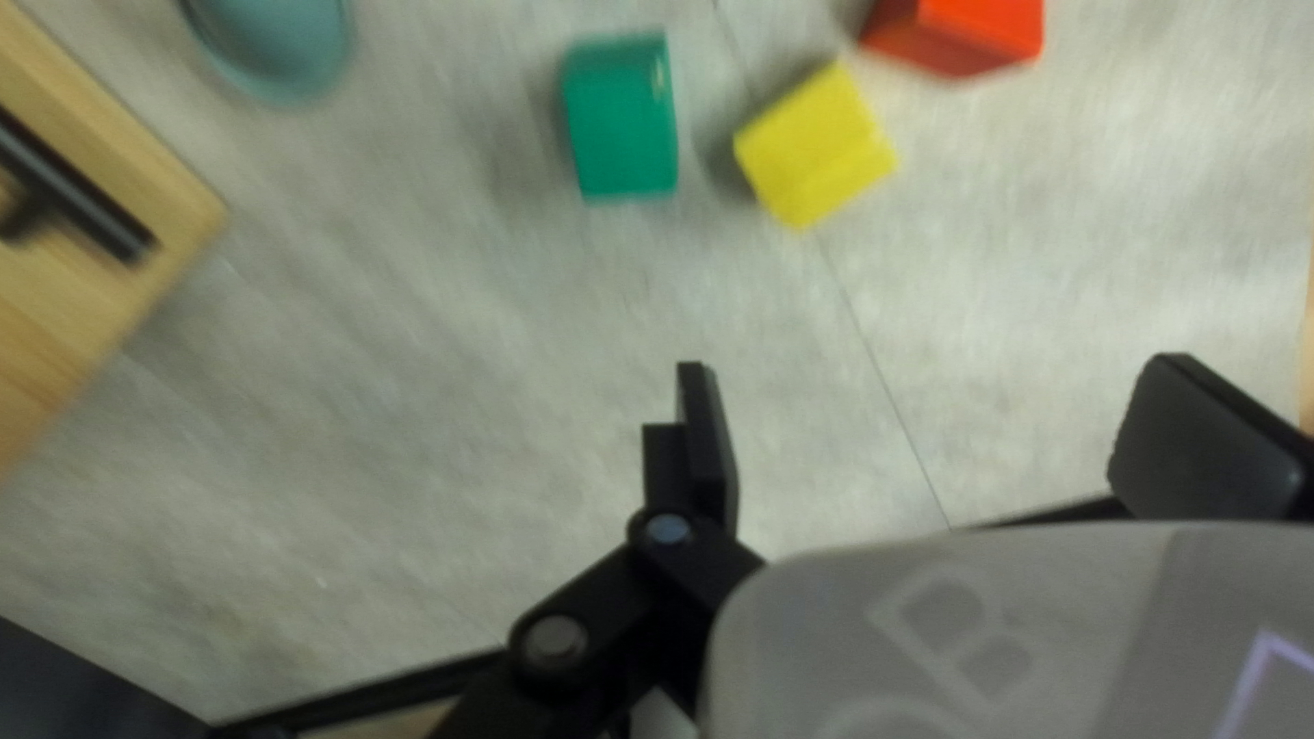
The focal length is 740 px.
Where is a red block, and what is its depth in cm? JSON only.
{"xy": [958, 34], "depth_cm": 20.1}
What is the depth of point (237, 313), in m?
0.325
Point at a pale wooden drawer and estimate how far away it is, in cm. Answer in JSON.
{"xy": [68, 294], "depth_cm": 21.9}
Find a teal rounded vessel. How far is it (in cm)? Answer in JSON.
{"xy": [280, 48], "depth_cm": 23.5}
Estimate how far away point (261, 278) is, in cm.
31.2
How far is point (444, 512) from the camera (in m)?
0.412
